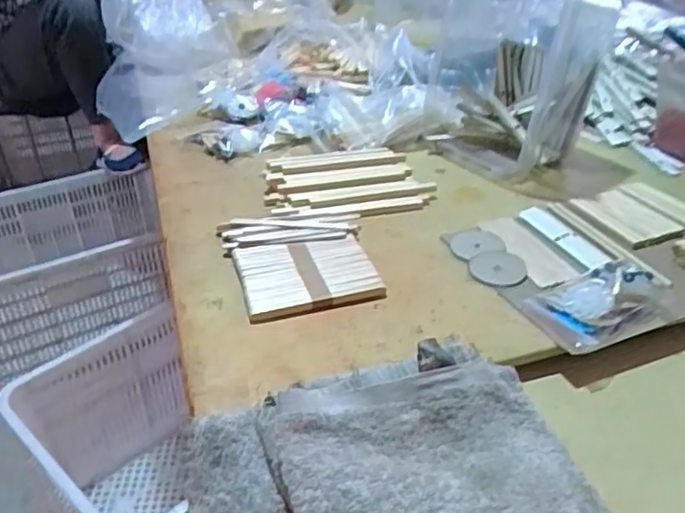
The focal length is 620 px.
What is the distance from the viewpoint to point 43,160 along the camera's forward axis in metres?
2.29

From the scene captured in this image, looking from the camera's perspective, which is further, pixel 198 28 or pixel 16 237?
pixel 16 237

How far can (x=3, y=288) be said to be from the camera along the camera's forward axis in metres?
1.38

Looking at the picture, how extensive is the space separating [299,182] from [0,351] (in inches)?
41.59

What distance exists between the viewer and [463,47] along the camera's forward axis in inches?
42.27

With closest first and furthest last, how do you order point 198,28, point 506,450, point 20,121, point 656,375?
point 506,450, point 656,375, point 198,28, point 20,121

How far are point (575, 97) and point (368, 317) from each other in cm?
43.4

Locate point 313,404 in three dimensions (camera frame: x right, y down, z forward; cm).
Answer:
(-1.9, 9.5, 39.7)

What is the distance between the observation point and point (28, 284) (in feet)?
4.55

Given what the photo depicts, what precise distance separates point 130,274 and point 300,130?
2.804 ft

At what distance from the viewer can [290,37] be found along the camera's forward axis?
1.11m

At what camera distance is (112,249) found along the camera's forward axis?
4.814ft

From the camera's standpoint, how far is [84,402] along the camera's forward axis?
133.0cm

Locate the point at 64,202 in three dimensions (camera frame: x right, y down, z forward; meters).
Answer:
(-0.785, -0.153, 1.741)

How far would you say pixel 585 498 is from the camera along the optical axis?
373 millimetres

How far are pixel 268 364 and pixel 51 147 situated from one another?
2067 mm

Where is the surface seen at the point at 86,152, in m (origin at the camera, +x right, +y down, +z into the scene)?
(-0.918, -0.373, 2.211)

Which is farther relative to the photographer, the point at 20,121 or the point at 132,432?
the point at 20,121

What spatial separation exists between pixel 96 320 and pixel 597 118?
3.975 feet

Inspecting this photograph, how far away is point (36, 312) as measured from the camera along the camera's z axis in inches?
55.57

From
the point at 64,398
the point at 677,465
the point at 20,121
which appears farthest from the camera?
the point at 20,121

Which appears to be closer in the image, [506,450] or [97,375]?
[506,450]

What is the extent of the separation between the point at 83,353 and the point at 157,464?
30.9 cm
